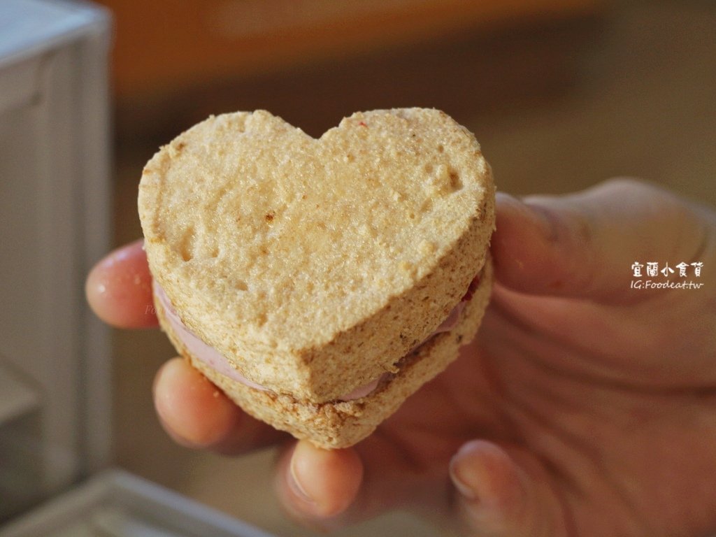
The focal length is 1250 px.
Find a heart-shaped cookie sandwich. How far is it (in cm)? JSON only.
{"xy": [319, 261], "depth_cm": 20.7}
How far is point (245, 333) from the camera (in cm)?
20.0
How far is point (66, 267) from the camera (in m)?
0.28
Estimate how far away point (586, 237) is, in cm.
25.8
